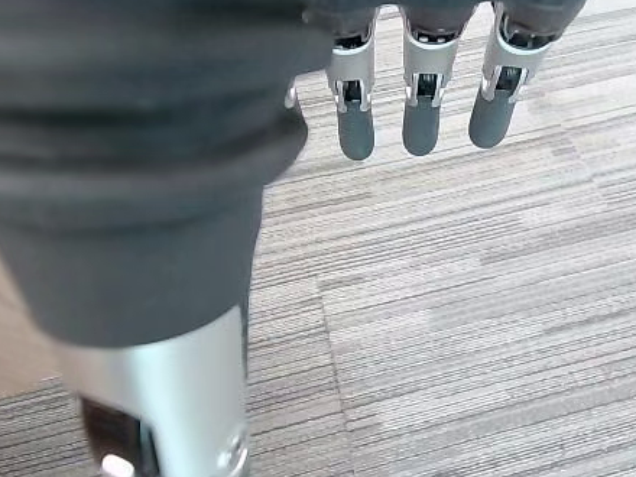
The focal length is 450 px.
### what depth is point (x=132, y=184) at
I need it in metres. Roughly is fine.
0.05

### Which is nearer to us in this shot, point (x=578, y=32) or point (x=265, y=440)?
point (x=265, y=440)

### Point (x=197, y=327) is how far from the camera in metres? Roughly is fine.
0.06

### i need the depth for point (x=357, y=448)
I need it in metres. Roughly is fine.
0.48

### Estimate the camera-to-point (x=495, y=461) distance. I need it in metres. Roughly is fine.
0.47

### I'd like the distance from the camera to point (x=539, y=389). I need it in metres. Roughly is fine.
0.50

